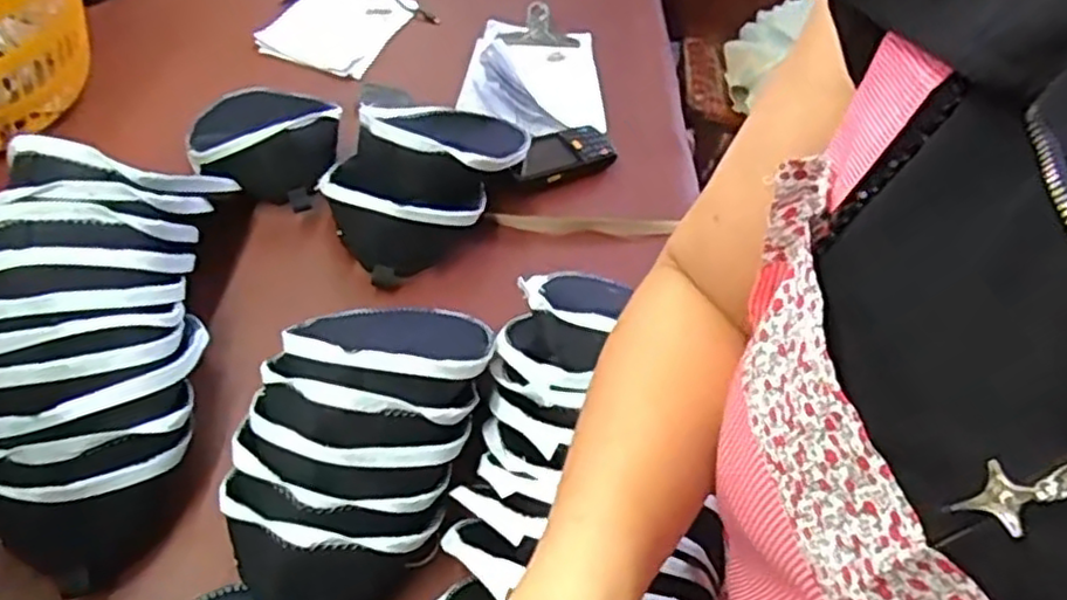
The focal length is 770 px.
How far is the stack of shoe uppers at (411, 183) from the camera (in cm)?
84.7
